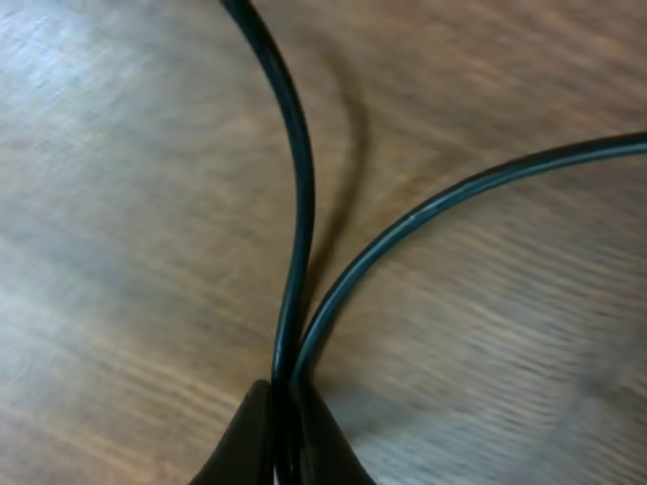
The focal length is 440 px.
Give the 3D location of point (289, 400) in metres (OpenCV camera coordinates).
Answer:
(-0.008, 0.035, 0.095)

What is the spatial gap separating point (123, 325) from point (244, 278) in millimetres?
30

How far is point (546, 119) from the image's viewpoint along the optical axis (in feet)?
0.282

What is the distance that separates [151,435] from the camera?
3.94 inches

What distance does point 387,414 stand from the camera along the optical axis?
9.8cm

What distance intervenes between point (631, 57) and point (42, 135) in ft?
0.379

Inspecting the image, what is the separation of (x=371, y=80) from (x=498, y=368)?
6.5 centimetres

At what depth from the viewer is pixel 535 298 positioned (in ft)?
0.304

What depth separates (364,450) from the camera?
0.328 ft

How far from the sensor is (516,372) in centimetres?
9.6

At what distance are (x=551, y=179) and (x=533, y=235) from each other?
0.011 m

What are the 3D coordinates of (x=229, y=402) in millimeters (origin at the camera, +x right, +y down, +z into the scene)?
(-21, 36, 98)

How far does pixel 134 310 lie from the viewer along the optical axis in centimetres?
9.4

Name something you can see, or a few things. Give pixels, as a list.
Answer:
- thin black flexible cable [301, 202]

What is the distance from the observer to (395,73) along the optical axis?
84mm
